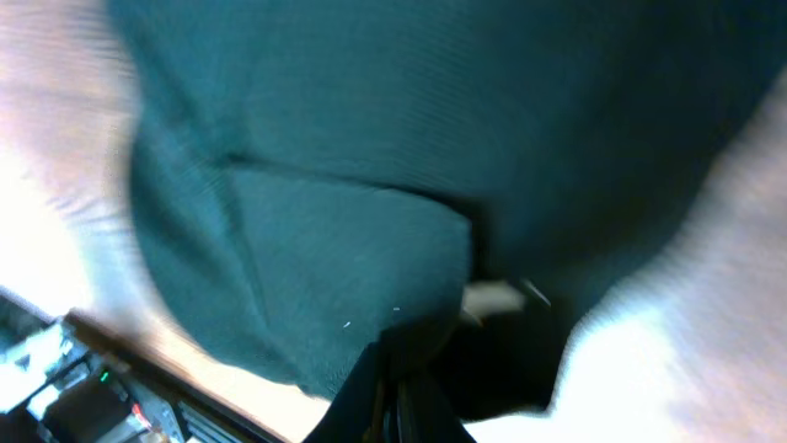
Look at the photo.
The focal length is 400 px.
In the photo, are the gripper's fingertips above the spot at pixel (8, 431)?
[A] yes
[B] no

A

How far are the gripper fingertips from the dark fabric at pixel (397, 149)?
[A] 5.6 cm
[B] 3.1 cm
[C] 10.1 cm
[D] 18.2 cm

C

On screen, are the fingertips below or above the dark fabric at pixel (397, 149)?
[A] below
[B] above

A

